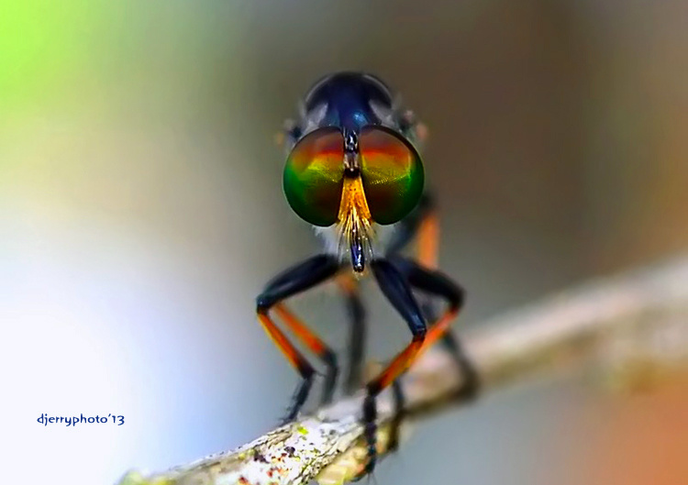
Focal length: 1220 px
### Edge to edge, how wide is the robber fly? Answer in a sentence.
The width across the robber fly works out to 5 millimeters.

### What's the depth of the robber fly in this frame? Answer in a sentence.
The robber fly lies at roughly 35 millimeters from the camera.

